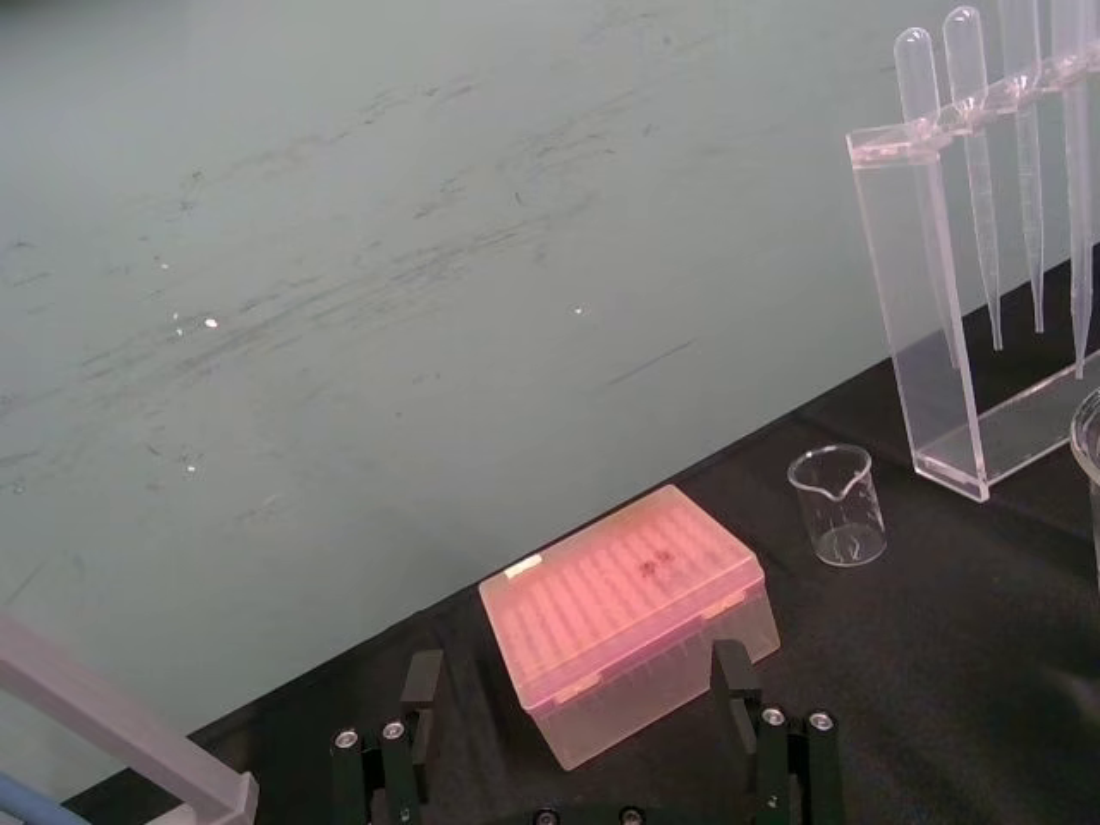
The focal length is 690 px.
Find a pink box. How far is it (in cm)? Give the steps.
Location: (619, 602)
Edge pixels: (513, 683), (755, 554)
Span in pixels = sqrt((755 - 513)^2 + (683 - 554)^2) = 274 px
True span: about 11.8 cm
Distance from the camera = focal length * true span / span in pixels = 690 * 11.8 / 274 = 29.7 cm
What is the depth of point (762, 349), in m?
0.748
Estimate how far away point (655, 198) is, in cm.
66.1
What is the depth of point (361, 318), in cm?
61.0
